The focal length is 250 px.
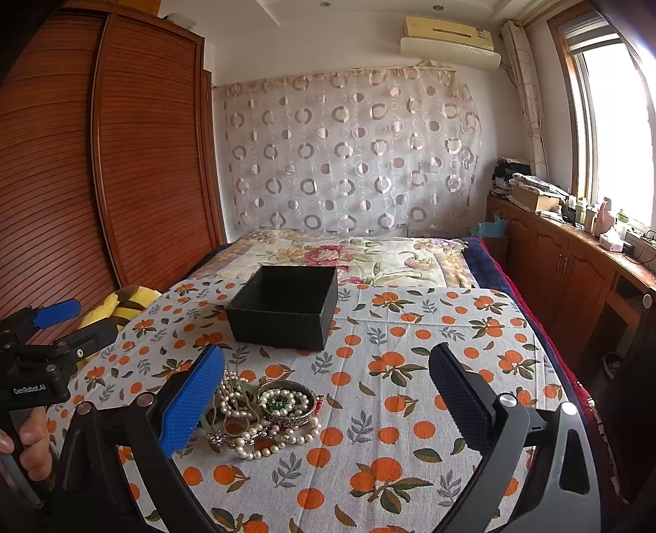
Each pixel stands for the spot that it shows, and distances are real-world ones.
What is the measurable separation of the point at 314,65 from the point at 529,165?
2.000 metres

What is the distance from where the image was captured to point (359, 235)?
2247 mm

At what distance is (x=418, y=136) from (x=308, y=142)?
935 millimetres

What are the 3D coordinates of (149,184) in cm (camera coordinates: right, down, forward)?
(-78.0, -40.4, 85.4)

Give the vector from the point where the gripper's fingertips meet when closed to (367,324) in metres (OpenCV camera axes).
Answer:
(0.056, 0.031, 0.220)

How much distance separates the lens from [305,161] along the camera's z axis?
202.5cm

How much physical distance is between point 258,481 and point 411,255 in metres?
1.209

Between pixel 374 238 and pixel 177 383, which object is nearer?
pixel 177 383

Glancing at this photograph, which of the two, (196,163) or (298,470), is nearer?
(298,470)

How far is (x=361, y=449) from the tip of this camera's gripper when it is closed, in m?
0.133

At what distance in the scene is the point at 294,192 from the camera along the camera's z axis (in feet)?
7.099

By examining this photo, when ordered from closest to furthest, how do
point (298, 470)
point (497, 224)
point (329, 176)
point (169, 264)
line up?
1. point (298, 470)
2. point (169, 264)
3. point (497, 224)
4. point (329, 176)

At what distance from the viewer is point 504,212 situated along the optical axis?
5.201 ft

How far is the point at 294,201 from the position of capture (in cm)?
220.0

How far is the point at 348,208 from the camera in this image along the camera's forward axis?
7.068 ft

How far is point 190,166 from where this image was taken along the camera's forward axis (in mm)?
1124

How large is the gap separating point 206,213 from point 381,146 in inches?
57.52

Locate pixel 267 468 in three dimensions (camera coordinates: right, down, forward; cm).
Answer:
(-5.2, 16.8, 17.0)

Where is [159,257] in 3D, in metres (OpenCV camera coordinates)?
(-0.766, -0.089, 0.973)

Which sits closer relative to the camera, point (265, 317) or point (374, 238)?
point (265, 317)

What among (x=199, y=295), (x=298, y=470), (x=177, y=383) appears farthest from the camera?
(x=199, y=295)

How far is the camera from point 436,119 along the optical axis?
1650 millimetres

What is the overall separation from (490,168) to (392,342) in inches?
87.54

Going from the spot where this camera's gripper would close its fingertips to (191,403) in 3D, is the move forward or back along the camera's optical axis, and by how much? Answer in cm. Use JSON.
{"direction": "back", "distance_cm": 5.5}

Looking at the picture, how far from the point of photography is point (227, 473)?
16.2 cm

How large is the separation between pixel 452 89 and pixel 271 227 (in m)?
2.116

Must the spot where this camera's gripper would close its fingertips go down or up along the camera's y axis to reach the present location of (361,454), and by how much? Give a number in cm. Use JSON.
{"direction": "down", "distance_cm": 12.0}
